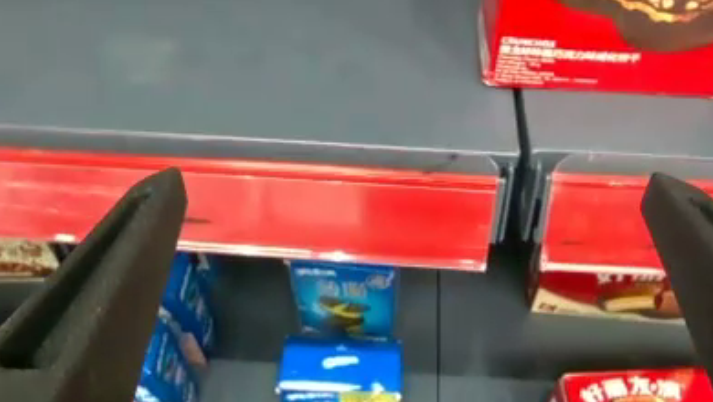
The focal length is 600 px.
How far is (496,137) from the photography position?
0.717ft

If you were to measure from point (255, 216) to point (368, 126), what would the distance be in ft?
0.180

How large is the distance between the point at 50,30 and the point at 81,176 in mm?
82

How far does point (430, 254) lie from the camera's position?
0.742 ft

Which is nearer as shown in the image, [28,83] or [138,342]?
[138,342]

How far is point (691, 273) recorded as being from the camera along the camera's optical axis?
0.338 ft

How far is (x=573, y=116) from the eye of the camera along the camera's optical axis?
224 mm

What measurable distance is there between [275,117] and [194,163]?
0.112 ft

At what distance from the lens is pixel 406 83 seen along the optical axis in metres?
0.237

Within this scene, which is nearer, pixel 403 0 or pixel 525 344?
pixel 403 0

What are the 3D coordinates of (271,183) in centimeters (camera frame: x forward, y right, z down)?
(22.0, -3.1, -0.6)

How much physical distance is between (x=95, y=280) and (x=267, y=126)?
0.139 meters

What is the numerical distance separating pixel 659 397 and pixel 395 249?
0.324 metres

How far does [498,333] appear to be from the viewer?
57.6cm

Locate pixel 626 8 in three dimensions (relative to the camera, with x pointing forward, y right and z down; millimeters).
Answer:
(203, 93, -67)

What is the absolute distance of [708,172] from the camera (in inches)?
8.21

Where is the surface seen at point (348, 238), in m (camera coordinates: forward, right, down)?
(0.228, -0.003, 0.014)

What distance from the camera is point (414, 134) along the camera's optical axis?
220mm

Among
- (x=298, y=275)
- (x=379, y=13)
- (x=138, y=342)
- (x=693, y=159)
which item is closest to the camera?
(x=138, y=342)

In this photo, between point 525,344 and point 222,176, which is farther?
point 525,344

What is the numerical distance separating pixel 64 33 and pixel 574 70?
21.4cm

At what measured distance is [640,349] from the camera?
55.8cm

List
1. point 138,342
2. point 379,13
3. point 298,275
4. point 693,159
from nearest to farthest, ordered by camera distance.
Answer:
1. point 138,342
2. point 693,159
3. point 379,13
4. point 298,275
